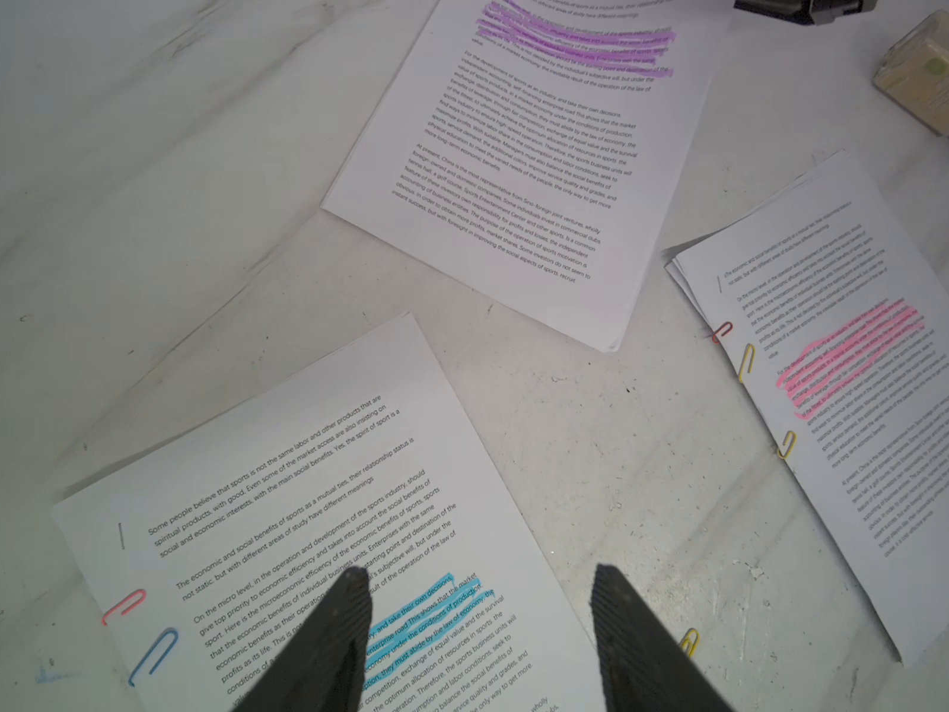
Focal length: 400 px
(1) How big is the sideways gap from the hand to the pink paperclip at pixel (124,606), and which way?
Solution: 182 mm to the left
(2) Would the pink paperclip at pixel (124,606) remain out ahead of the end effector after it moves 30 mm forward? Answer yes or no.
Solution: Yes
